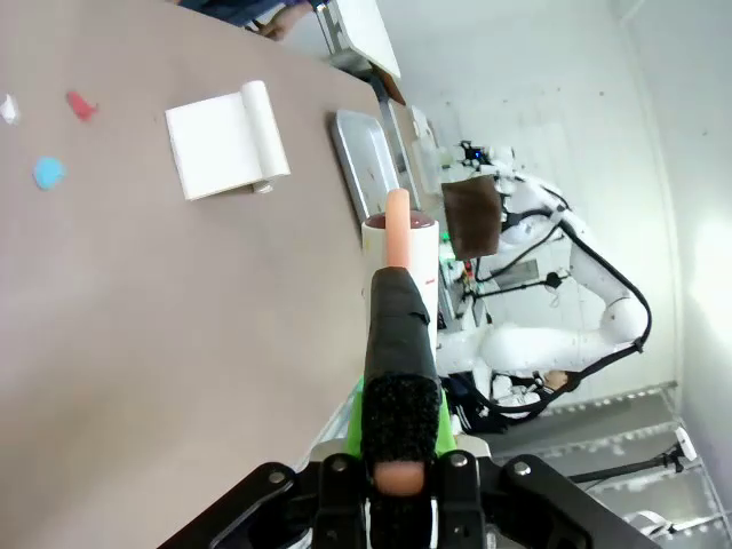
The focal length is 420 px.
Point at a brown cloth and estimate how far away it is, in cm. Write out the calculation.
Position in the image: (471, 199)
Opposite edges: (467, 180), (482, 255)
Size in the image = sqrt((482 - 467)^2 + (255 - 180)^2) = 76 px
True size ≈ 16.1 cm
Depth = focal length * true size / size in the image = 420 * 16.1 / 76 = 89.0 cm
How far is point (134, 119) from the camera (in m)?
0.343
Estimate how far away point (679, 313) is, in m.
3.159
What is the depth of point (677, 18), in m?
1.800
